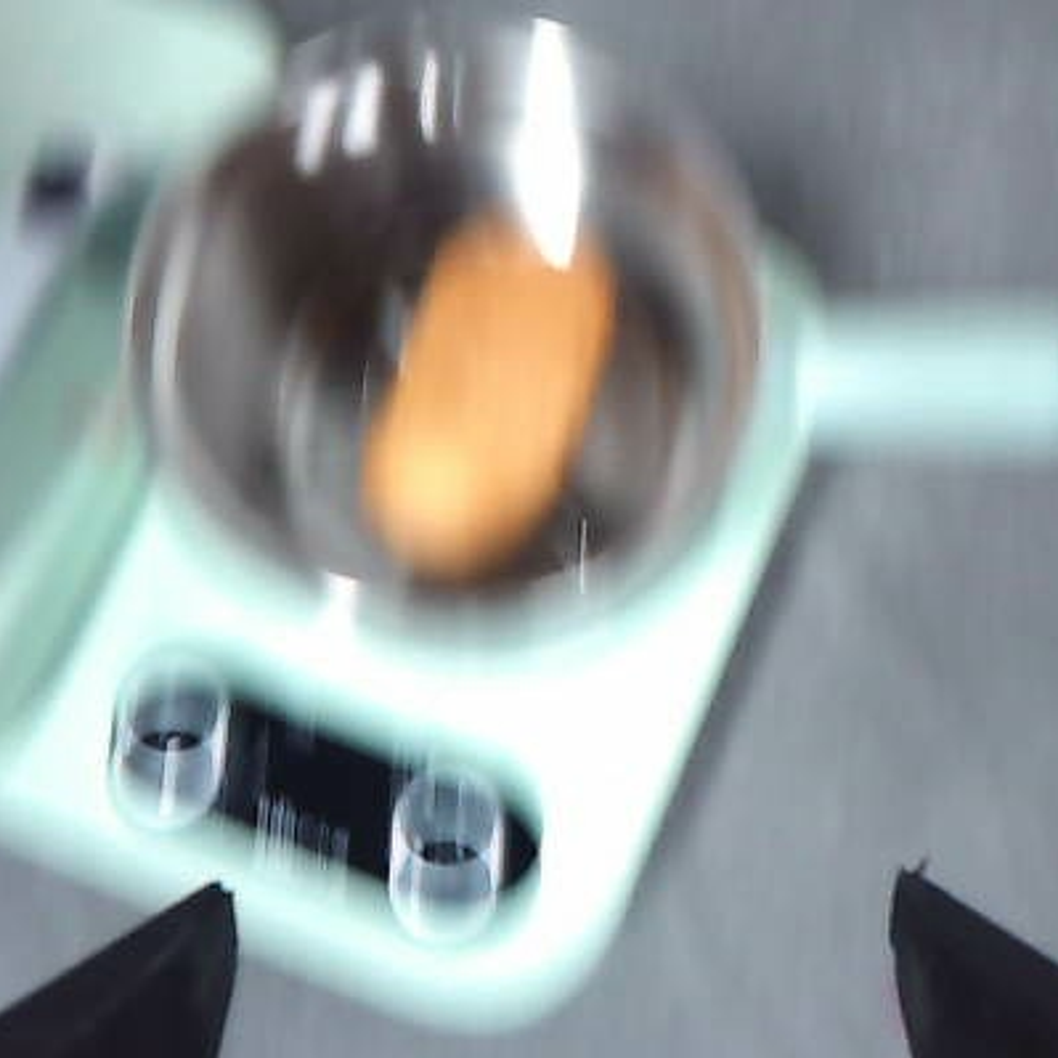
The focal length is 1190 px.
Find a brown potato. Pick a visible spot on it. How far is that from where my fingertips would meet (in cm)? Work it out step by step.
Where the fingertips would meet: pixel (571, 919), depth ~ 12.3 cm
Brown potato: pixel (478, 425), depth ~ 29.2 cm
Forward = object depth - fingertip depth = 29.2 - 12.3 = 16.9 cm
Right of the fingertips ~ -2.1 cm
Down from the fingertips ~ -8.0 cm
Total distance = sqrt(forward**2 + right**2 + down**2) = sqrt(16.9**2 + (-2.1)**2 + (-8.0)**2) = 18.8 cm
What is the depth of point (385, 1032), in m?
0.399
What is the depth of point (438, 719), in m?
0.359
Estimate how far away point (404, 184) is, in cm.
30.3
